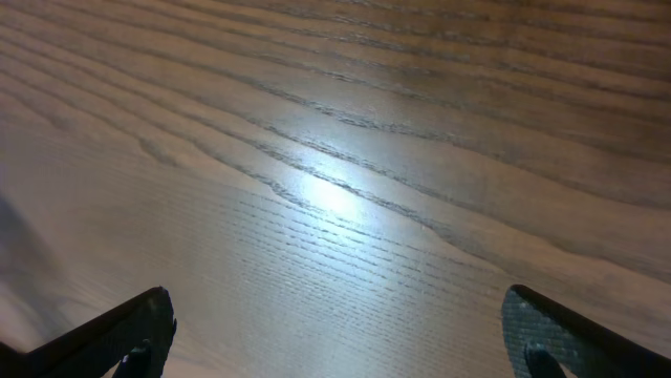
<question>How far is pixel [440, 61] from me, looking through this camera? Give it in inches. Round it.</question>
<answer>Approximately 5 in.</answer>
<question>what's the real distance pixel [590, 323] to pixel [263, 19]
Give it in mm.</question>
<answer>Roughly 148 mm.</answer>
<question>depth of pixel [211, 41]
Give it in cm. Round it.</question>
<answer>It's about 16 cm away.</answer>
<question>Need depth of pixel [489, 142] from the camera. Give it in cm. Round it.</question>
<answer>It's 13 cm away.</answer>
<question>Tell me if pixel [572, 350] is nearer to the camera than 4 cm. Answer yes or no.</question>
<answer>No</answer>
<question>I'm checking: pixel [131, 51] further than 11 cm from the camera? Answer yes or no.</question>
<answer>Yes</answer>
